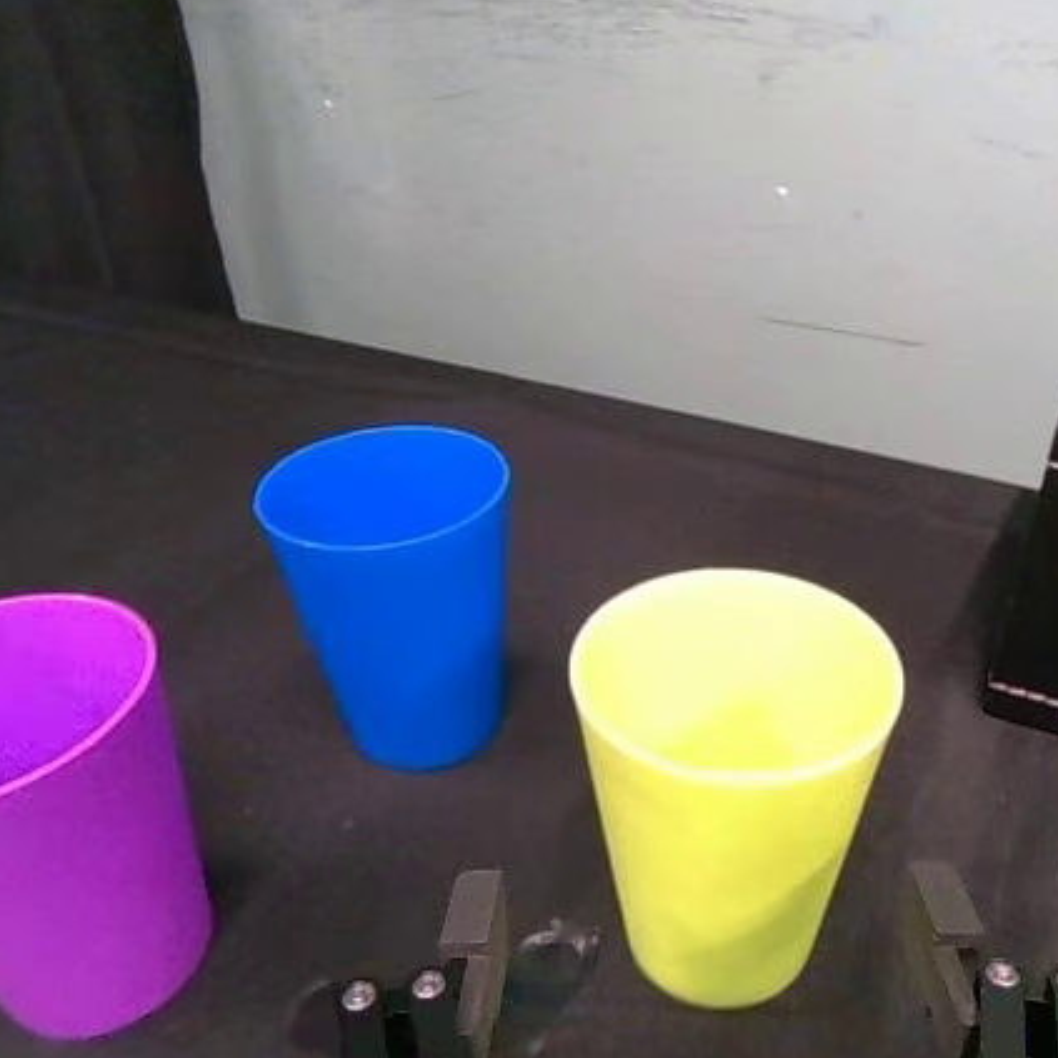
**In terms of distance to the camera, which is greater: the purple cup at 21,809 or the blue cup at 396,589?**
blue cup

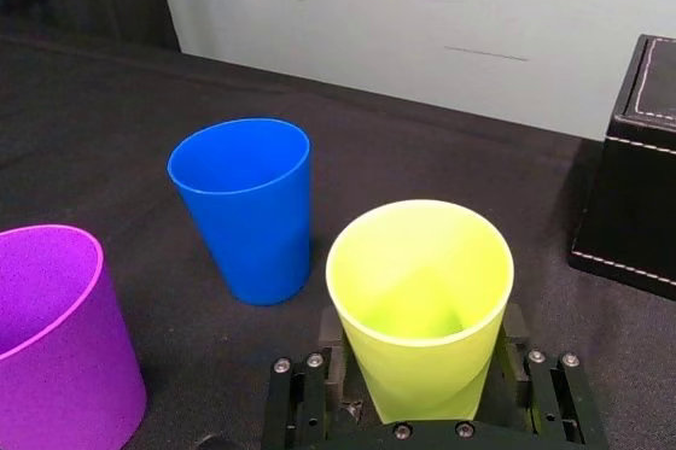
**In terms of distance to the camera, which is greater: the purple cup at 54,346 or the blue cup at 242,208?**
blue cup

